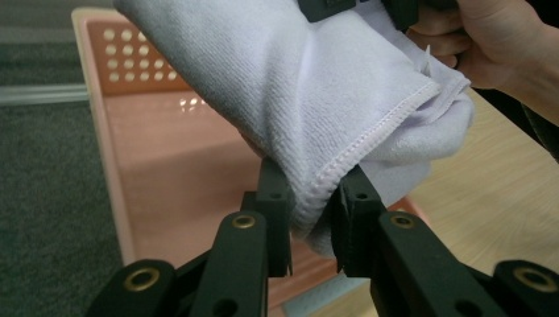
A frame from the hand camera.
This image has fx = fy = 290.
What distance separates point (11, 149) from point (352, 292) in centimeters?
Answer:
111.0
At which pixel can you see the wooden table, and how far away, in centimeters? Don't guess: give "None" if it isn't shown.
Answer:
(488, 198), 42.7 centimetres
Compare the depth of point (423, 126) and point (224, 168). Which is farther?
Answer:
point (224, 168)
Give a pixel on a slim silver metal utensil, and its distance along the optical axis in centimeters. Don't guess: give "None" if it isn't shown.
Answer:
None
Depth estimate for the white towel at (310, 86), please. In centimeters, please. Don't guess: give "None" if it isn't shown.
Answer:
11.9
From where this photo was taken, how far away is the pink basket at (172, 159) in centimeters? Don't guess: give "None" if it isn't shown.
Answer:
28.9
